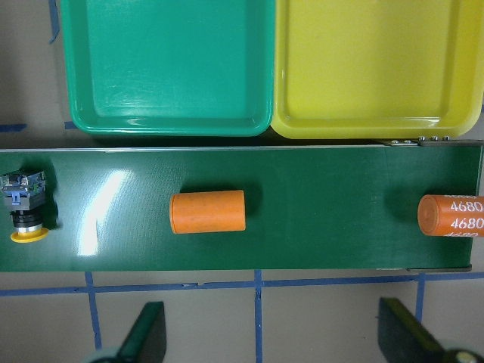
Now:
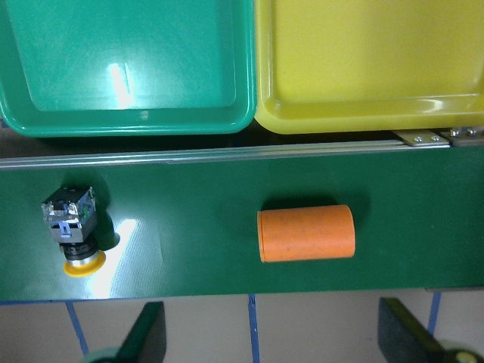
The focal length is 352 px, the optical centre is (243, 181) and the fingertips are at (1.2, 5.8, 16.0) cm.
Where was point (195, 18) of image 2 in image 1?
[229, 51]
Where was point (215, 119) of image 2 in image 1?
[235, 125]
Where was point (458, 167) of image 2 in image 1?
[422, 161]
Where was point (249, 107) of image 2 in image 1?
[266, 117]
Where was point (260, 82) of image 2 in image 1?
[276, 99]
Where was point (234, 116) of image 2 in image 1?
[253, 124]
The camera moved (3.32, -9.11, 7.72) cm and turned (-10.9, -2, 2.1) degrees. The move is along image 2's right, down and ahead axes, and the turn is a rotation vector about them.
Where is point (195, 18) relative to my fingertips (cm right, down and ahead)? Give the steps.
Same point in image 1: (229, 51)
Lens distortion: small
Corrected for the turn = (229, 51) rotated by (10.9, 2, -2.1) degrees = (234, -31)
Parallax in y = -31 - 18 = -49 px
Pixels from centre = -31 - 181 = -212 px
Depth = (focal length * move down - pixels from centre * move ahead) / parallax = (352 * (-9.11) - (-212) * 7.72) / (-49) = (-3206.72 - (-1636.64)) / (-49) = -1570.08 / (-49) = 32.0 cm
Right of the camera = (x - centre x) * depth / focal length = (195 - 243) * 32.0 / 352 = -4.4 cm
Down from the camera = (y - centre y) * depth / focal length = (18 - 181) * 32.0 / 352 = -14.8 cm
From the fingertips = (right, down, depth) - fingertips = (-4.4, -14.8, 32.0) - (1.2, 5.8, 16.0) = (-5.6, -20.6, 16.0) cm
Between the fingers? no
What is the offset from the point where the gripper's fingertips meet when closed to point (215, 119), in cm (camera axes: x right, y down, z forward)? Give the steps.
Same point in image 1: (235, 125)
Lens distortion: small
Corrected for the turn = (235, 125) rotated by (10.9, 2, -2.1) degrees = (244, 53)
Parallax in y = 53 - 119 = -66 px
Pixels from centre = 53 - 181 = -128 px
Depth = (focal length * move down - pixels from centre * move ahead) / parallax = (352 * (-9.11) - (-128) * 7.72) / (-66) = (-3206.72 - (-988.16)) / (-66) = -2218.56 / (-66) = 33.6 cm
Right of the camera = (x - centre x) * depth / focal length = (215 - 243) * 33.6 / 352 = -2.7 cm
Down from the camera = (y - centre y) * depth / focal length = (119 - 181) * 33.6 / 352 = -5.9 cm
From the fingertips = (right, down, depth) - fingertips = (-2.7, -5.9, 33.6) - (1.2, 5.8, 16.0) = (-3.9, -11.7, 17.6) cm
Between the fingers? no
